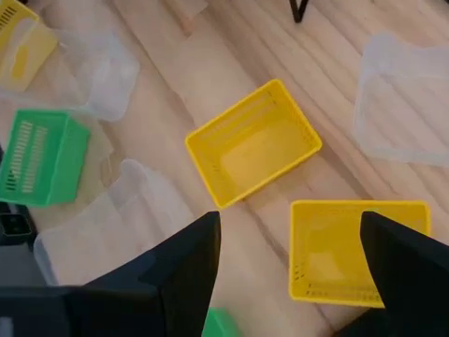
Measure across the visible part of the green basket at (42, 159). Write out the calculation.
Actual size ≈ 12.3 cm
Edges: (7, 150), (81, 167)
Size in the image = √((81 − 7)² + (167 − 150)²) = 76 px
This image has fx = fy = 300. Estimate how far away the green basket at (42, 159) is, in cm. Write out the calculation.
Depth = focal length × actual size ÷ size in the image = 300 × 12.3 ÷ 76 = 48.6 cm
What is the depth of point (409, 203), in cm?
33.1
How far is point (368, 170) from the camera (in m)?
0.40
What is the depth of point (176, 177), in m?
0.47
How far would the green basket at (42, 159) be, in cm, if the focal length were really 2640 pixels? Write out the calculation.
Depth = focal length × actual size ÷ size in the image = 2640 × 12.3 ÷ 76 = 427.3 cm
